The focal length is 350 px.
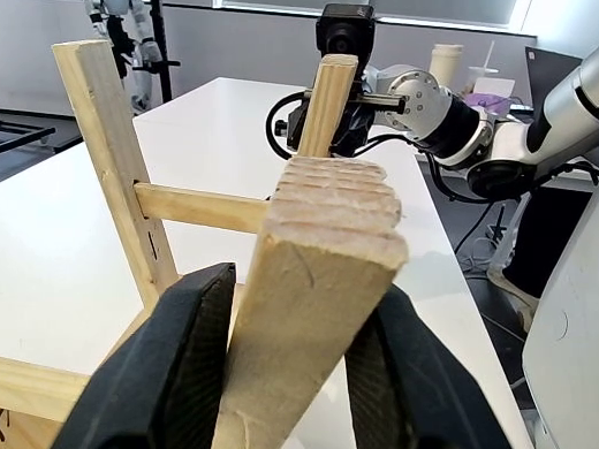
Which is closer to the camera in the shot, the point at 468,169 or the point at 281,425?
the point at 281,425

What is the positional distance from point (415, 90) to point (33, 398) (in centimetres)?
37.8

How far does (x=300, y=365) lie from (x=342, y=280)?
2.6cm

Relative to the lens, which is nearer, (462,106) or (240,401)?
(240,401)

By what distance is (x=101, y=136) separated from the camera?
18.8 cm

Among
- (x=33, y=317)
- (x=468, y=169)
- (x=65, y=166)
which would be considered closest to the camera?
(x=33, y=317)

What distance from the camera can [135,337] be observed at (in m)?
0.062

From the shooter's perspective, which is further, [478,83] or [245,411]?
[478,83]

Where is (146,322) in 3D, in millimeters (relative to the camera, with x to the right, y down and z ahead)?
(-29, 19, 66)

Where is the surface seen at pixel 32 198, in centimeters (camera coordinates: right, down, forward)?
(-38.6, -3.7, 50.5)

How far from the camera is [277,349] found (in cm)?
7.3

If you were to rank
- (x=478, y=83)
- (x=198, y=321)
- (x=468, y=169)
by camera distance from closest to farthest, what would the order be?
1. (x=198, y=321)
2. (x=468, y=169)
3. (x=478, y=83)

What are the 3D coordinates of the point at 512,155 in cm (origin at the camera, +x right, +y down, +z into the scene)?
(23.3, -7.5, 39.4)

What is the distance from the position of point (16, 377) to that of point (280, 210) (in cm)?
13.9

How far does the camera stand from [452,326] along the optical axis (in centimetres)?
36.6

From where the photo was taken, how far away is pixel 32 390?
0.426 ft

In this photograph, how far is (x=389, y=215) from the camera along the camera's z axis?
0.225 ft

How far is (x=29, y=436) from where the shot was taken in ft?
0.571

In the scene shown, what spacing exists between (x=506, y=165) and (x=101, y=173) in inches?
15.55

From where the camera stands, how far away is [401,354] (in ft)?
0.203

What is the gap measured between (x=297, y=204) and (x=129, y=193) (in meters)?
0.171

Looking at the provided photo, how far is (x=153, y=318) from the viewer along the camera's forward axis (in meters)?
0.067
